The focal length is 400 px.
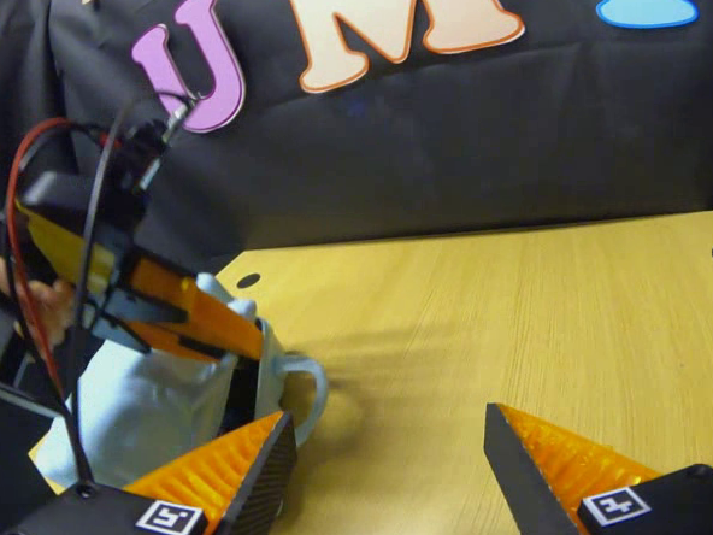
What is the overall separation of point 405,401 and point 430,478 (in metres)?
0.114

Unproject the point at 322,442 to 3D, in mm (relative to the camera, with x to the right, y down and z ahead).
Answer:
(-41, 219, 390)

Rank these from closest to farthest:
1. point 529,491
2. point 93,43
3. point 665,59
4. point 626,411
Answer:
point 529,491
point 626,411
point 665,59
point 93,43

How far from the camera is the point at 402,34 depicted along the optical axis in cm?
50.0

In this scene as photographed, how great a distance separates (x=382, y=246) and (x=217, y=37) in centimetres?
56.0

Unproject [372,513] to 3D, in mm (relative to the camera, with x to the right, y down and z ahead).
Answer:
(10, 258, 292)

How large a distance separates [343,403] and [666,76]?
710mm

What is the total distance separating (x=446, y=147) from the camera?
59.3cm

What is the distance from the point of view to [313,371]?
420 mm

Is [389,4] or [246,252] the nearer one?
[389,4]

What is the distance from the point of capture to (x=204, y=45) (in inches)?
22.88

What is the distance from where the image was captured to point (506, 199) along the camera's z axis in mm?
612

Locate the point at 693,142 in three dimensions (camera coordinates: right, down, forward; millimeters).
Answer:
(544, -229, 423)

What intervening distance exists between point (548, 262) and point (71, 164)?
1.238m

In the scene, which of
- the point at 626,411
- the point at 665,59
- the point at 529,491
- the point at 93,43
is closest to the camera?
the point at 529,491

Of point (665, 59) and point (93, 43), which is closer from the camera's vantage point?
point (665, 59)

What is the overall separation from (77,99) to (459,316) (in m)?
1.184

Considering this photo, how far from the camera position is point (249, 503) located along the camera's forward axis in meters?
0.087

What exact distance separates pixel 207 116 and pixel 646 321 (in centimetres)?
84.6

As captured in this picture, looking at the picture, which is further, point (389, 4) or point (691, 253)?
point (389, 4)

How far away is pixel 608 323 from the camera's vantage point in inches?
15.45

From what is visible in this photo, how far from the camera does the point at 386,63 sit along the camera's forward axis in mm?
536

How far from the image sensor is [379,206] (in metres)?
0.711
